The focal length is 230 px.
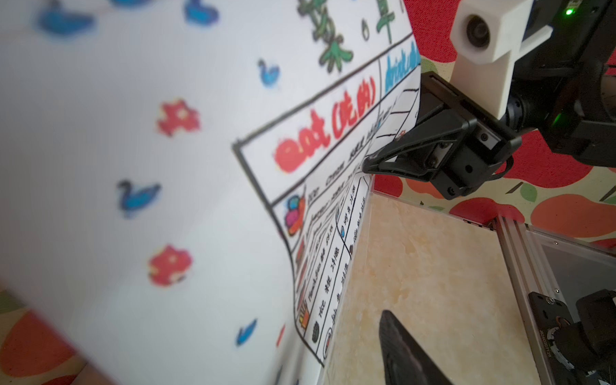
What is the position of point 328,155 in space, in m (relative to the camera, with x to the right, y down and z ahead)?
(0.007, -0.011, 0.073)

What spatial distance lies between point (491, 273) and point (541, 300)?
9.5cm

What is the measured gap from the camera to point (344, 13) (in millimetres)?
68

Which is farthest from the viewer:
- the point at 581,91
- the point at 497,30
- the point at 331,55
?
the point at 581,91

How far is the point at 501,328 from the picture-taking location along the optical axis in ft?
1.471

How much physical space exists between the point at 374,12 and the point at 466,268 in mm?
607

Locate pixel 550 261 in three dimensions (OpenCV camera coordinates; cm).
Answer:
(60.8, 16.1, 56.6)

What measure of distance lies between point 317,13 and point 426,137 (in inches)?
5.35

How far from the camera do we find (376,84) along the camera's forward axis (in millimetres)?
91

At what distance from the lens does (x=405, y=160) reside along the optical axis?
0.587 ft

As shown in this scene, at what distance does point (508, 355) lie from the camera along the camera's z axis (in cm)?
41.8

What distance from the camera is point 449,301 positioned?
473 mm

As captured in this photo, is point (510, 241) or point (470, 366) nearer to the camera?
point (470, 366)

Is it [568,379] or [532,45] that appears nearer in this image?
[532,45]

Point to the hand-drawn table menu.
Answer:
(165,168)

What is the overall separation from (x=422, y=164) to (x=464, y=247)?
512 millimetres

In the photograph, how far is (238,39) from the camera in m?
0.045

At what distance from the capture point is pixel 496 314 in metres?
0.466
